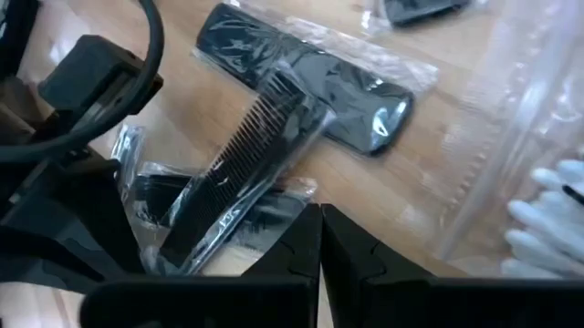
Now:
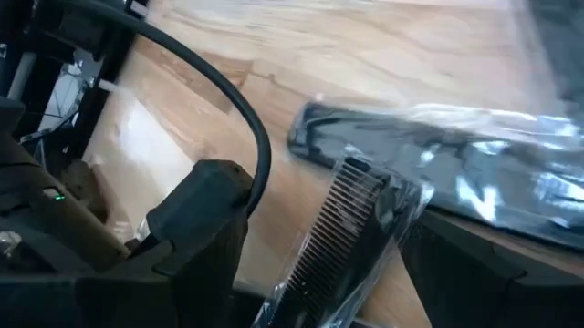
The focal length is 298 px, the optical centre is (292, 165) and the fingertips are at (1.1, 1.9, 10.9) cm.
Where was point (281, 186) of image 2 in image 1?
[197, 83]
